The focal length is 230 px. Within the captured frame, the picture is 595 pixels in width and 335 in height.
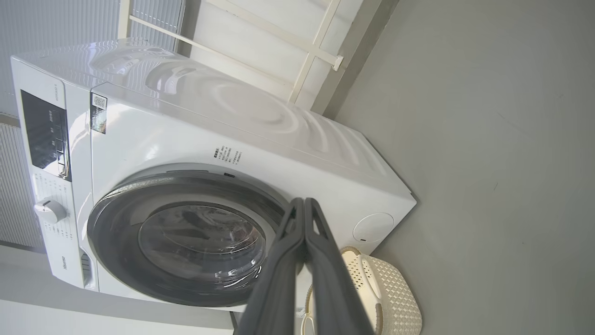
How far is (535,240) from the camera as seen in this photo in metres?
0.322

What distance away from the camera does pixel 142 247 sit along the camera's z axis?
50.5cm

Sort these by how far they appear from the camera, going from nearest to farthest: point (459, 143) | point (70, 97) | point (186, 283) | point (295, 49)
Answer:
point (70, 97)
point (459, 143)
point (186, 283)
point (295, 49)

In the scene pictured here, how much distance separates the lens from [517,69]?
0.403m

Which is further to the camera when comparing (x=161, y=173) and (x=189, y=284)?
(x=189, y=284)

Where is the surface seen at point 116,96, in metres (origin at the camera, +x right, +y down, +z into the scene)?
(-0.270, -0.105, 0.332)

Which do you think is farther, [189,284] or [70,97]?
[189,284]

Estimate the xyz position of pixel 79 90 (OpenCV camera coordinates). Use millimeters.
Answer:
(-313, -109, 314)

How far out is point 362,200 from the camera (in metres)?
0.495

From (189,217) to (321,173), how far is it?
32.4 centimetres

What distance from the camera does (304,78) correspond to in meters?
1.080

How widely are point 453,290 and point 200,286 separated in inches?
23.23

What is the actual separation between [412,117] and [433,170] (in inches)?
7.36

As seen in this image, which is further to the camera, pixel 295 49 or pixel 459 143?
pixel 295 49

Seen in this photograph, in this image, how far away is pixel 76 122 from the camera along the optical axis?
1.106ft

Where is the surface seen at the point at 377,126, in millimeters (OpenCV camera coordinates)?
(277, -134, 770)

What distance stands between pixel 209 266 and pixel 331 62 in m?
0.982

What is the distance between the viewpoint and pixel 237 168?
418 mm

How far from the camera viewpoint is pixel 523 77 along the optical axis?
39.1 cm

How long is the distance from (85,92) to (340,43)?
3.445 feet

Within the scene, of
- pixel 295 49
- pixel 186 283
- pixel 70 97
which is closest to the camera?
pixel 70 97

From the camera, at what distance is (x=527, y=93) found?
380 mm

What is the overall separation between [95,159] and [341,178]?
17.42 inches
